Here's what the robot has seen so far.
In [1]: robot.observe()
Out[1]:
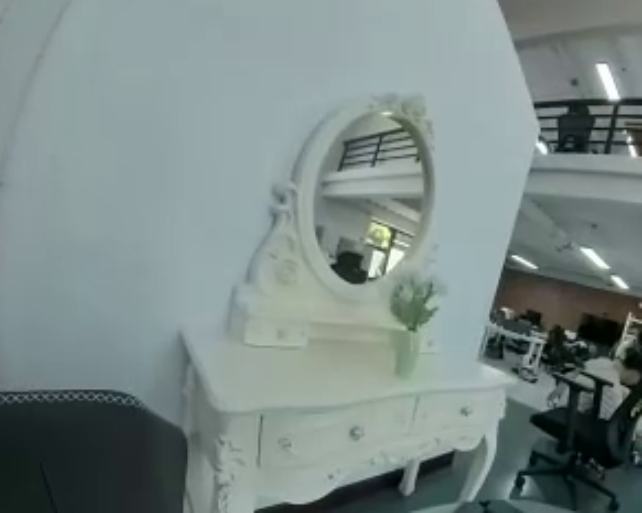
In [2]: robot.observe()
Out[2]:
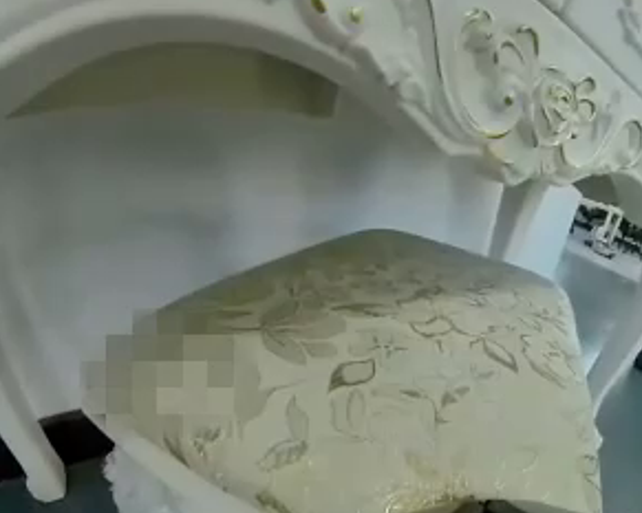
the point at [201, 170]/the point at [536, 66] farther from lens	the point at [201, 170]
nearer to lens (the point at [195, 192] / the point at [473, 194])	the point at [195, 192]
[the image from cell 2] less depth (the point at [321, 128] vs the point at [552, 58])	the point at [552, 58]
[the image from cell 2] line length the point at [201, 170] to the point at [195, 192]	3.1 cm
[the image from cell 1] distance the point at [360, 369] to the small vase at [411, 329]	17.0 cm
